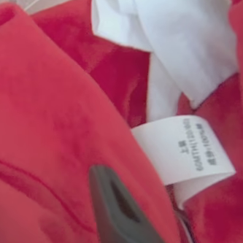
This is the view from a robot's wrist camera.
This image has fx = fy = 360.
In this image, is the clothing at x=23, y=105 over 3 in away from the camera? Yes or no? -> yes
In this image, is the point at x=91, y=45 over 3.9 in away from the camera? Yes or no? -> yes
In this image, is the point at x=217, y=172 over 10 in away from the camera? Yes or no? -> no
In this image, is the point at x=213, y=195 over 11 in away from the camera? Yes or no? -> no
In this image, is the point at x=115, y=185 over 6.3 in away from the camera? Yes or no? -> no
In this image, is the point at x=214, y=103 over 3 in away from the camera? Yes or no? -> yes
